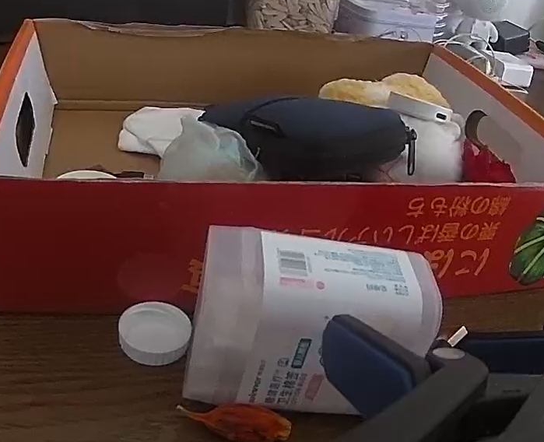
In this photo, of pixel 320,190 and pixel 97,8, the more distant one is pixel 97,8.
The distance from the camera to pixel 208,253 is 7 inches.
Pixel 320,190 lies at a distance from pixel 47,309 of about 5 inches.
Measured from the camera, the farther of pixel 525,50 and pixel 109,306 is pixel 525,50.
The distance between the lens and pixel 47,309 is 9 inches.
